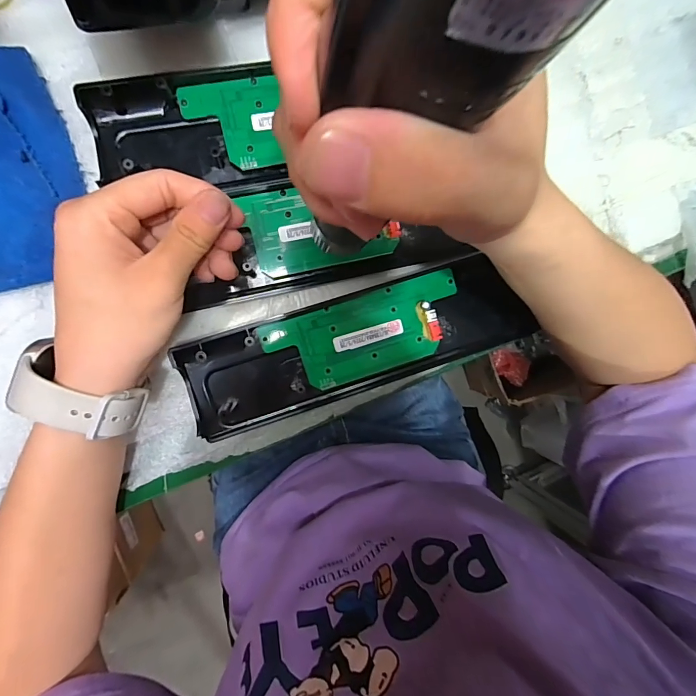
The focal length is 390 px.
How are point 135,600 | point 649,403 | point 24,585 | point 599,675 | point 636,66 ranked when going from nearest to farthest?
point 599,675 < point 24,585 < point 649,403 < point 636,66 < point 135,600

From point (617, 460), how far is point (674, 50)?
31.8 cm

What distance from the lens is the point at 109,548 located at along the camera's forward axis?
0.243 meters

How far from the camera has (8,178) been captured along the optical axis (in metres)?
0.234

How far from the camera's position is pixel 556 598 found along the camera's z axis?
0.215 meters

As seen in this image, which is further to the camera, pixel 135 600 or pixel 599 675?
pixel 135 600

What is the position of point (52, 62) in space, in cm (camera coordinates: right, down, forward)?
(-18.1, -17.5, 24.0)

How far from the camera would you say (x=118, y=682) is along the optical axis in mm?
246

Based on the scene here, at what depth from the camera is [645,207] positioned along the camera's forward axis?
30.2 centimetres

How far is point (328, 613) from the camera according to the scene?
25.4cm

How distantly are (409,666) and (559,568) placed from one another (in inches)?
4.07

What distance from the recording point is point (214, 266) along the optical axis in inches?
8.53

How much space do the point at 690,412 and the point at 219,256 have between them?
0.287 metres

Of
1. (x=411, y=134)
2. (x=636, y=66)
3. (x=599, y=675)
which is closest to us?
(x=411, y=134)

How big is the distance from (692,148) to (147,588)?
4.326ft

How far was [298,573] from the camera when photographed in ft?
0.935

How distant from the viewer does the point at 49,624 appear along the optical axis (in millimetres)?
216

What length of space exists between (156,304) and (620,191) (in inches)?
13.27

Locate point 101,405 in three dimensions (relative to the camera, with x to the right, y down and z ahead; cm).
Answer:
(-11.5, 2.7, 18.3)

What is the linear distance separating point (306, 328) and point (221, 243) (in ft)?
0.251

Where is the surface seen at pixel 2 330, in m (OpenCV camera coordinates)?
(-0.215, -0.011, 0.244)

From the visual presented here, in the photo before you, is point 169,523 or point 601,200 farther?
point 169,523

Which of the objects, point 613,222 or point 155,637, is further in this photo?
point 155,637
